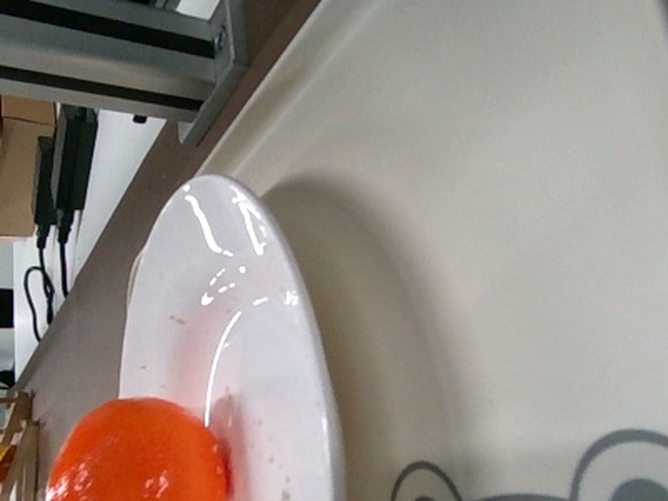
Do you have the plate in sight? Yes or no? -> yes
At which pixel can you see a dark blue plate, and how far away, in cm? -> I don't see a dark blue plate.
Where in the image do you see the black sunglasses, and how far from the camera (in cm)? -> I can't tell, because I don't see any black sunglasses.
